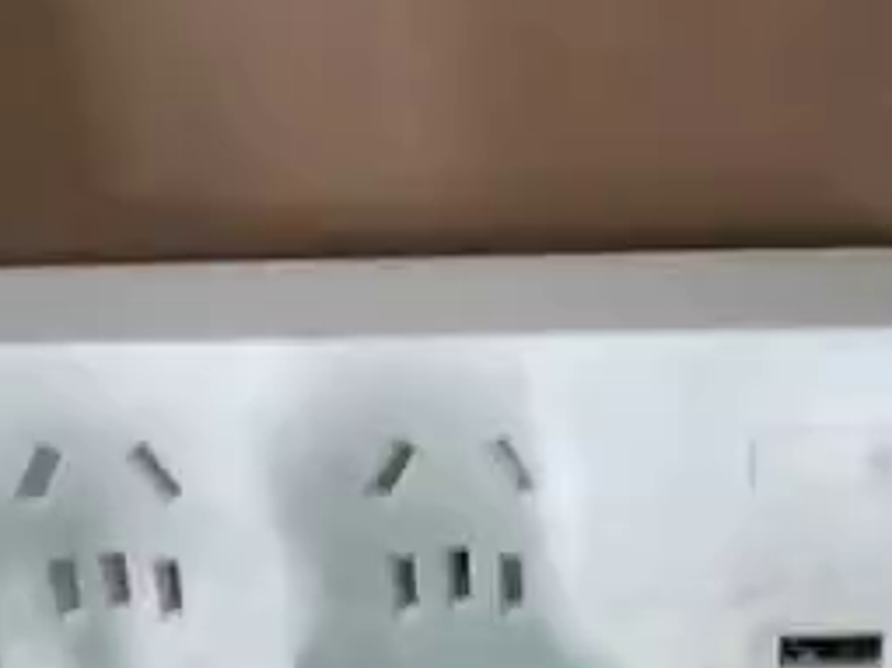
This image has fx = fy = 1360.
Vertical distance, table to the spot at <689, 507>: 2.9 cm
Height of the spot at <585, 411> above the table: 2.8 cm
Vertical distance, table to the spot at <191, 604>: 2.8 cm
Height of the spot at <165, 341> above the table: 2.7 cm
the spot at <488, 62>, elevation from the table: 0.0 cm
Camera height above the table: 16.5 cm
